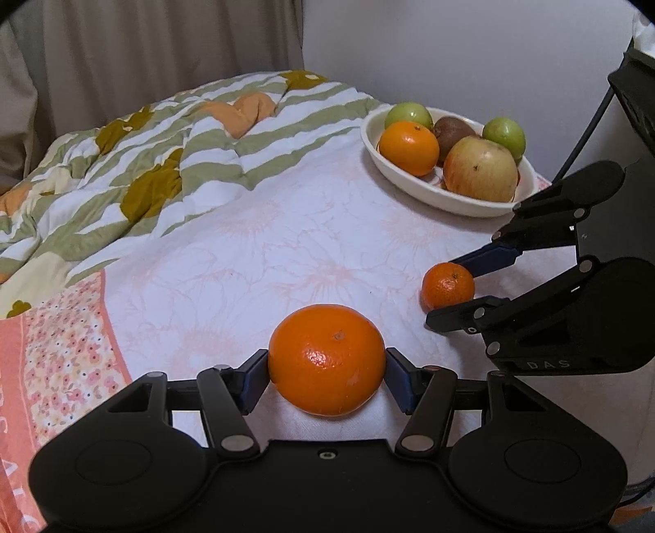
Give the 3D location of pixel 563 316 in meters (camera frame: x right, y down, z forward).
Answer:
(0.095, 0.012, 0.096)

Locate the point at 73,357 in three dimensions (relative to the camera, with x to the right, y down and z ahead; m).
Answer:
(-0.193, 0.054, 0.167)

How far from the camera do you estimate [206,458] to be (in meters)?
0.055

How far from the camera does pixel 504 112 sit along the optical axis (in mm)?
664

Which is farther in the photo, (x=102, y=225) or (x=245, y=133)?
(x=245, y=133)

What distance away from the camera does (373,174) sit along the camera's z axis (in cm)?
29.0

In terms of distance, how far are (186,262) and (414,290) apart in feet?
0.572

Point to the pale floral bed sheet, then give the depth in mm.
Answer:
[287,246], 232 mm

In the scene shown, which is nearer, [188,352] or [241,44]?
[188,352]

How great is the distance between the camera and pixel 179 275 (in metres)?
0.214

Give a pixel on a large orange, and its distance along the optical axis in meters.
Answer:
(326, 361), 0.126 meters

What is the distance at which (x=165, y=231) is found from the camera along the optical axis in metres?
0.454

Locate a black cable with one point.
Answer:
(589, 131)

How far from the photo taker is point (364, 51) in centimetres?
86.9

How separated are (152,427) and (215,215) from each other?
0.773ft

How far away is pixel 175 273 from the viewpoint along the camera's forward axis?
215mm

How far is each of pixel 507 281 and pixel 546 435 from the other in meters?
0.198

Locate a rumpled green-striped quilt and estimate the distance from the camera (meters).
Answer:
(143,172), 0.585 meters

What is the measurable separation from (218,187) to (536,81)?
0.824m

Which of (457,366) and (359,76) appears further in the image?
(359,76)

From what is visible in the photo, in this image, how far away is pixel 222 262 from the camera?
0.222m
